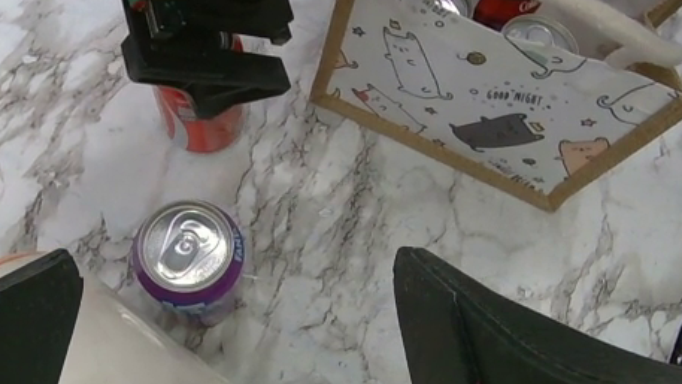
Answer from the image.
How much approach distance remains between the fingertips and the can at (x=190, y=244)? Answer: 0.11m forward.
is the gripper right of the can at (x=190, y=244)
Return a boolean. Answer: True
